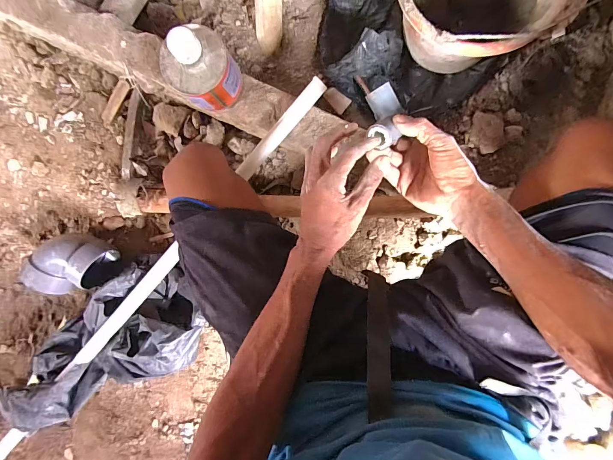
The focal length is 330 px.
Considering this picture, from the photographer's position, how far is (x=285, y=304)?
0.359m

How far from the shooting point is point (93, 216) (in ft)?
2.282

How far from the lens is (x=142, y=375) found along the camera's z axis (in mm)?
636

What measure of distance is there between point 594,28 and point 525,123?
208 mm

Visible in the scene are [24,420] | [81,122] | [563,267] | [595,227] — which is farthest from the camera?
[81,122]

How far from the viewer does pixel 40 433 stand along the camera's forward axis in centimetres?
75.9

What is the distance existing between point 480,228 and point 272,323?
0.837 ft

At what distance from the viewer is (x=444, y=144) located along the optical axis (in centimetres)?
38.1

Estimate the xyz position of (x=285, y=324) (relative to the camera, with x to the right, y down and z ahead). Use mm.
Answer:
(-22, 100, 352)

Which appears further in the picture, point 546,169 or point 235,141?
point 235,141

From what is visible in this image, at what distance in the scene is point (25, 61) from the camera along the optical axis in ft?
2.260

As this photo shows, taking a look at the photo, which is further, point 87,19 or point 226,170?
point 87,19

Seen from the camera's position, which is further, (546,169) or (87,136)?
(87,136)

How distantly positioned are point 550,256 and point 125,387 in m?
0.804

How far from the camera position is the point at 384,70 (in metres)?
0.610

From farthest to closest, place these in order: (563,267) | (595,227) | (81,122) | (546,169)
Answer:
(81,122) → (546,169) → (595,227) → (563,267)

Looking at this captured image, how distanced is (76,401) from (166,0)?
80.4 centimetres

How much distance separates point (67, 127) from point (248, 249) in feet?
1.828

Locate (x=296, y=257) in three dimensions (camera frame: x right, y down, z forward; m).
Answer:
(-0.011, 0.033, 0.394)

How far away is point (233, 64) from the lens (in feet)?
1.738

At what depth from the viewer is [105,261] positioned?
0.676m

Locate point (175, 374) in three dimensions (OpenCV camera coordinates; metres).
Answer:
(-0.279, 0.309, 0.702)

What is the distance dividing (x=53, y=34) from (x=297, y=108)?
47.6 cm
